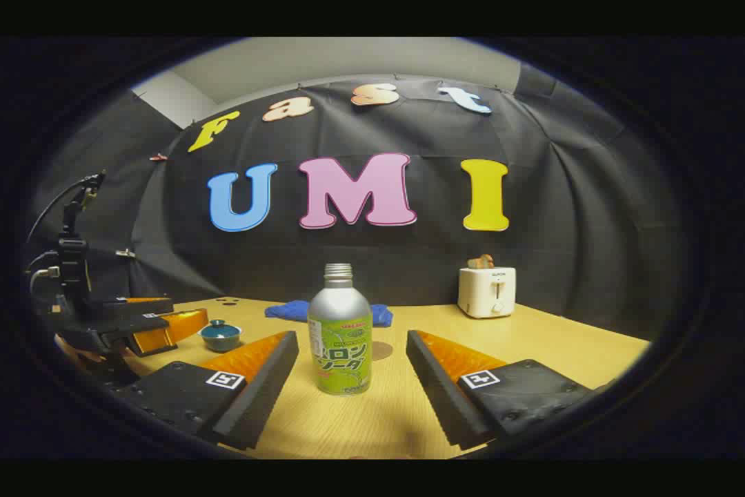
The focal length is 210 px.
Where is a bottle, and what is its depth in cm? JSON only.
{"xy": [339, 329], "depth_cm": 18.2}
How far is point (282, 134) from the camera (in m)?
0.599
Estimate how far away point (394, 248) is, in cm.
63.7
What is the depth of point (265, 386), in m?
0.074
